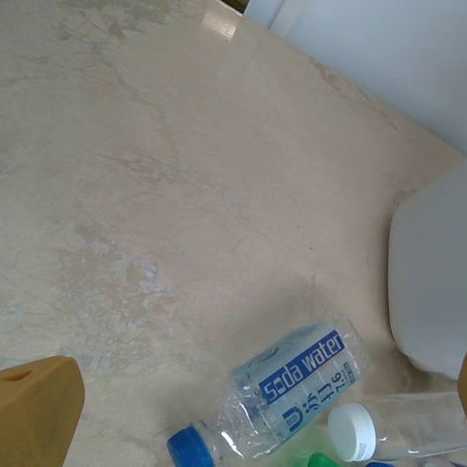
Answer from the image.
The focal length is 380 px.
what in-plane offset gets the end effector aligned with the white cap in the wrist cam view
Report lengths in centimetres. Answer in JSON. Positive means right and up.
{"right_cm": 6.4, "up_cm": -18.3}
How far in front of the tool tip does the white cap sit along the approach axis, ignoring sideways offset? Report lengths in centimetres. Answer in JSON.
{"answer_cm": 12.2}
